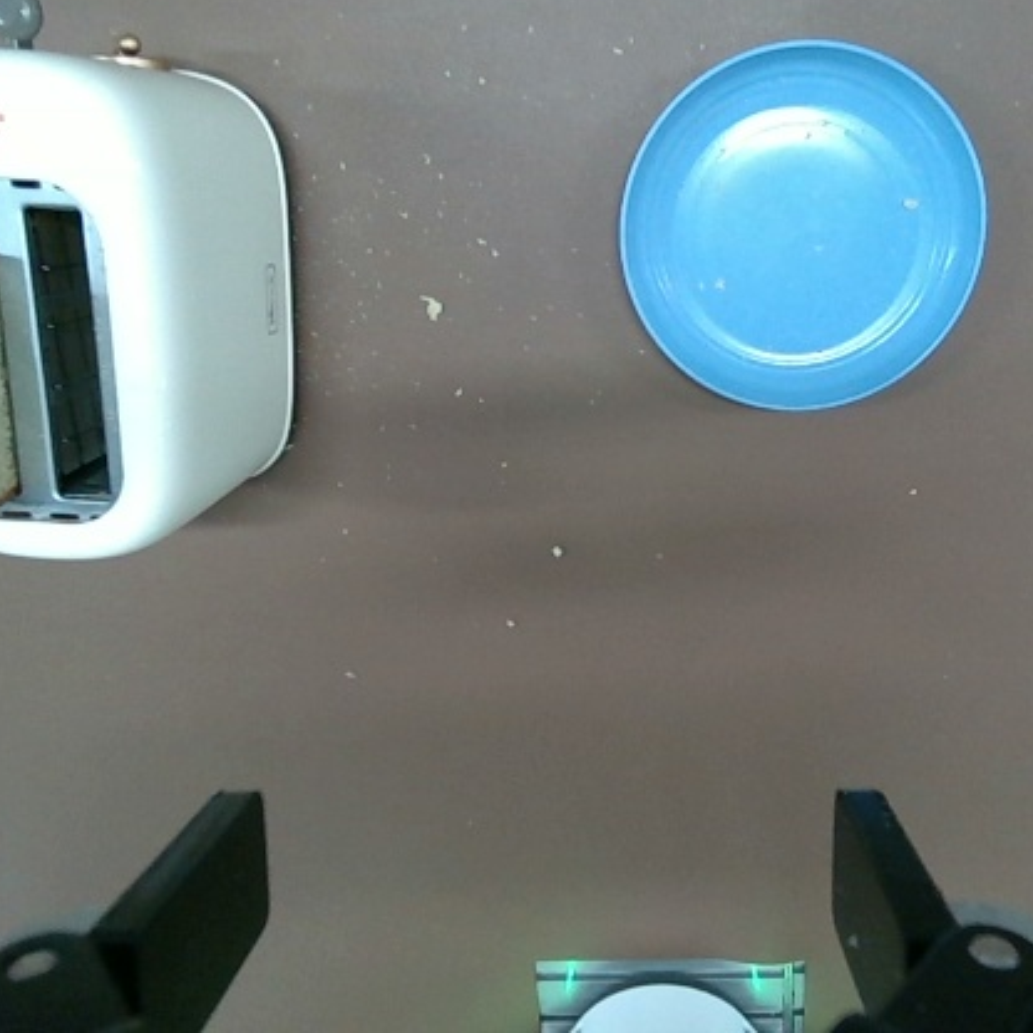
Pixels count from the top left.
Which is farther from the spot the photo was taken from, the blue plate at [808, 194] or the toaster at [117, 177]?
The blue plate
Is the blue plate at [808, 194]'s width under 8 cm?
No
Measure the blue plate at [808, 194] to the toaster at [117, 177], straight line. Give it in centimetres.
34 cm
